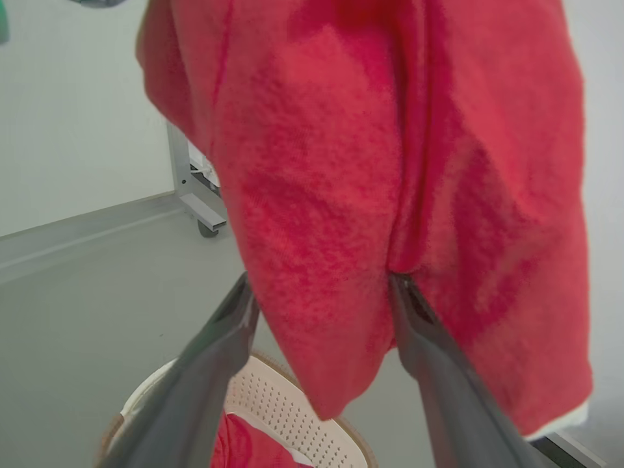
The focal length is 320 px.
Guess how far the spot at pixel x=58, y=198 is from the lens. Give it in centimetres. No need to be exact.
56

I want the one farther from the camera, the spot at pixel x=619, y=211 or the spot at pixel x=17, y=333.
spot at pixel x=17, y=333

Depth estimate for the spot at pixel x=104, y=176, please. Give it in centimetres. No need to be exact.
61

Please compute the straight-line distance between the spot at pixel x=17, y=333 and the spot at pixel x=72, y=100. Give it in centimetres. No need to be exact.
37

What distance separates the spot at pixel x=72, y=100 from the camera (centimetres)? No need to be exact.
53

